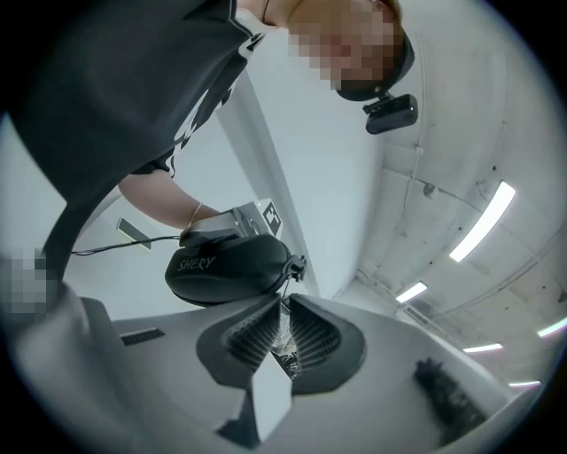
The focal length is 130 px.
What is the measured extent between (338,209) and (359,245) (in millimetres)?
1565

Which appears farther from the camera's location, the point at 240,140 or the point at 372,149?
the point at 372,149

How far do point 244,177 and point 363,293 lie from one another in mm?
4770

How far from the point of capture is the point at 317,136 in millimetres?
720

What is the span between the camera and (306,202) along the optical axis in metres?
0.935

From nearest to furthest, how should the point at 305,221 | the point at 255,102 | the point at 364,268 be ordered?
the point at 255,102, the point at 305,221, the point at 364,268

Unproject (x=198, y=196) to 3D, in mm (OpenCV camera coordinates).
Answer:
(-463, -156, 625)

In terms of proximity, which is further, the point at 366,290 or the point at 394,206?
the point at 366,290

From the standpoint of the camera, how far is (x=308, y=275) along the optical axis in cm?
190.7

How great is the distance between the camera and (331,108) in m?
0.670

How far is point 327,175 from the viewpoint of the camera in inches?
36.71

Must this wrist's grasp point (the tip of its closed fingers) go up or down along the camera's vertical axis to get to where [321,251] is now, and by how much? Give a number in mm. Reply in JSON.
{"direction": "down", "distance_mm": 230}

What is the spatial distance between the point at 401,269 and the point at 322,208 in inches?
114.71

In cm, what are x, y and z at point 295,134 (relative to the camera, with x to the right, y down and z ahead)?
(4.7, -48.9, 63.2)

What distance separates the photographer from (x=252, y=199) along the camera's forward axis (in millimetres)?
847

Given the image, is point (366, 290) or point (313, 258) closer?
point (313, 258)

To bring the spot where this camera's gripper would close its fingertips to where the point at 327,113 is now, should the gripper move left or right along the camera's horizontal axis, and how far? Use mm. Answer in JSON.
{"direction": "right", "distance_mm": 262}

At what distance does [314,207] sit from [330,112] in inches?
26.41

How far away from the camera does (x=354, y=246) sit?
222.6cm

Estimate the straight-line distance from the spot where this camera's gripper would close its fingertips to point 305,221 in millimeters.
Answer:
931

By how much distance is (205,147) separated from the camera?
0.537 meters

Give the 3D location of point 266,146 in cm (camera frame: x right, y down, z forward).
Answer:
(-11.1, -43.1, 66.1)

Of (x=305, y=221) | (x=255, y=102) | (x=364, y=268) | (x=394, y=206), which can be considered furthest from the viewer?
(x=364, y=268)

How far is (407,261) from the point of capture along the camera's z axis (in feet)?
7.182

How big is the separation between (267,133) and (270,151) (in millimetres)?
102

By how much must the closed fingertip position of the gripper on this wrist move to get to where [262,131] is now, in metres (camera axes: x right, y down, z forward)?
(-0.114, -0.532, 0.485)

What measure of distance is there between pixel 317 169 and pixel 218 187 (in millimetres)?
631
